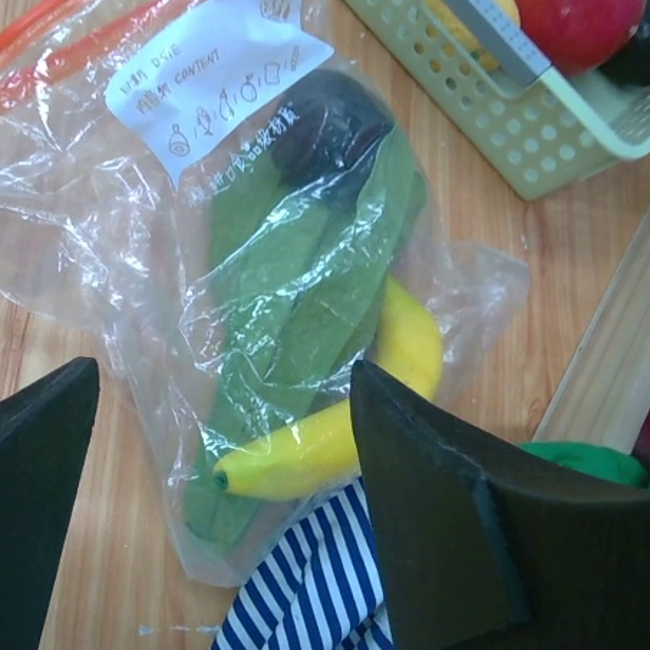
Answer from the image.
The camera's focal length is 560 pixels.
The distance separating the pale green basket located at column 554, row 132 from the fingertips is 25.7 cm.
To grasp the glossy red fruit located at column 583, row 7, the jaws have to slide right.
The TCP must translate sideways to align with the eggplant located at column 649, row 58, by 27.2 cm to the right.
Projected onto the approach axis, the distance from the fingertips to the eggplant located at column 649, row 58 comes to 27.6 cm.
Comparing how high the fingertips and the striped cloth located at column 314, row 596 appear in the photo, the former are higher.
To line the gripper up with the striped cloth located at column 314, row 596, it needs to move 3.8 cm to the right.
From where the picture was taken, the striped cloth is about 24.8 cm away.
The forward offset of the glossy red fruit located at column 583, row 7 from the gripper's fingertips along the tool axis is 25.1 cm.
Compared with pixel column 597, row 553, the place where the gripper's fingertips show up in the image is higher.
